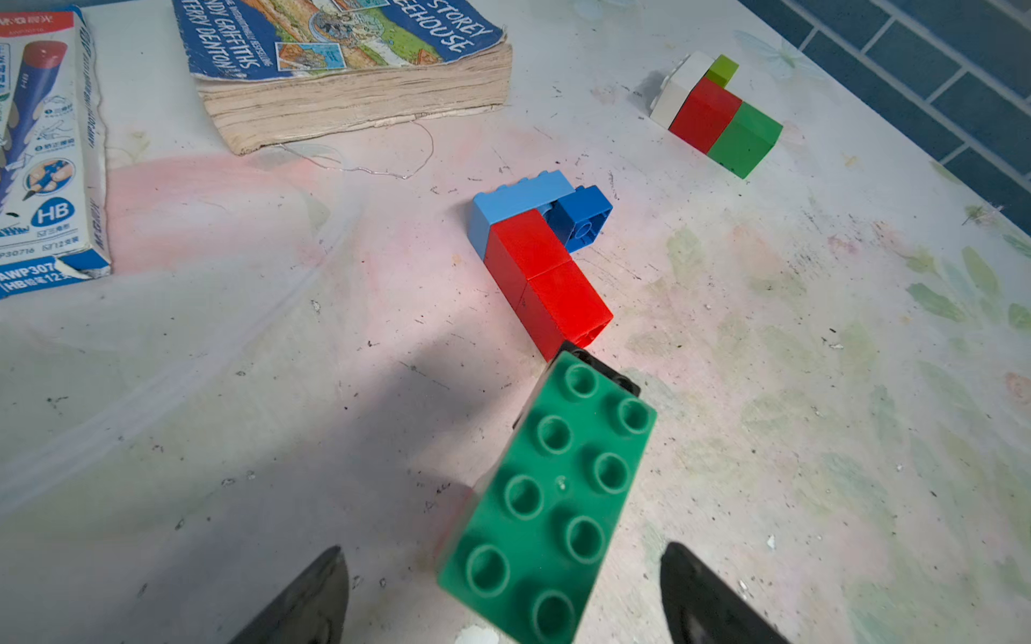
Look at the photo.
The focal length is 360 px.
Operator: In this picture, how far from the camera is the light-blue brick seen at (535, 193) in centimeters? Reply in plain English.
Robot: The distance from the camera to the light-blue brick seen at (535, 193) comes out to 21.4 cm.
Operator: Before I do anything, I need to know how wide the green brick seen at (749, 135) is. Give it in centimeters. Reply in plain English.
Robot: The span of the green brick seen at (749, 135) from edge to edge is 3.7 cm.
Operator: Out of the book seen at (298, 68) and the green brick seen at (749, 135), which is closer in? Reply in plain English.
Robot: For the book seen at (298, 68) versus the green brick seen at (749, 135), closer to the camera is the book.
